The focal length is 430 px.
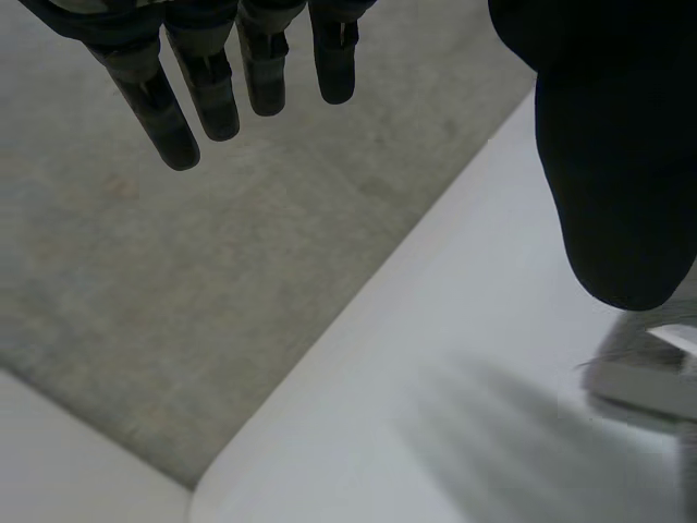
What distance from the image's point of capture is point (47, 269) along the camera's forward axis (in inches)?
25.18

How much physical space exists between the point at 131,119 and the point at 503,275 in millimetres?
584

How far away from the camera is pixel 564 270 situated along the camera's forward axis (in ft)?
1.175

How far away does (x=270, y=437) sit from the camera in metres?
0.596

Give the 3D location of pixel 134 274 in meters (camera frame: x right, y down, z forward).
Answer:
(-0.339, 0.014, 0.670)

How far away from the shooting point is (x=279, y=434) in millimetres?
580

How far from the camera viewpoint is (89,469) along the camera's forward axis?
595mm

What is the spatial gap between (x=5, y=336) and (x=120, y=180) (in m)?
0.288

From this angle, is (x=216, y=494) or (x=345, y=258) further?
(x=345, y=258)

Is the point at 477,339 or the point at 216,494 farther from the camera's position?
the point at 216,494

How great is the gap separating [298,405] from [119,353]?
311mm

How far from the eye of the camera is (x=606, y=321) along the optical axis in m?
0.289

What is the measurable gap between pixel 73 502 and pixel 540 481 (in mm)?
569

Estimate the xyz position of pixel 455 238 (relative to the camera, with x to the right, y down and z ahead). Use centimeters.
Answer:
(14.5, -3.7, 58.4)

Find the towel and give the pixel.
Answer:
(642, 371)

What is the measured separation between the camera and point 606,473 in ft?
0.729

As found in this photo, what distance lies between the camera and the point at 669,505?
193mm

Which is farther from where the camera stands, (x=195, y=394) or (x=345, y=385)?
(x=195, y=394)
